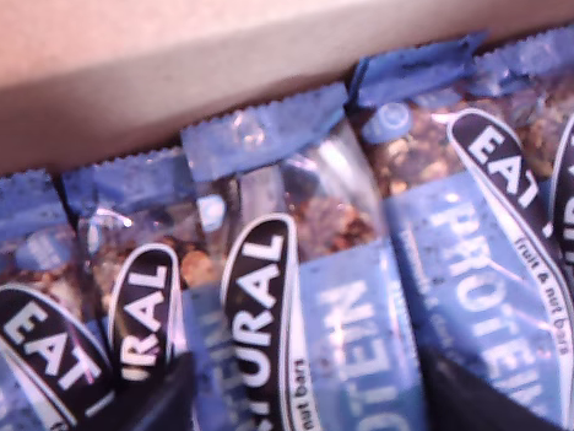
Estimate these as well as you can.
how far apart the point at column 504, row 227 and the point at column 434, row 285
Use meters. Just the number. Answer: 0.022
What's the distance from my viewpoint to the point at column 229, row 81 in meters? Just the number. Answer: 0.111
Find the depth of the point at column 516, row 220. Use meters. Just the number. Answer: 0.130
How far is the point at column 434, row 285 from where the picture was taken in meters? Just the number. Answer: 0.125
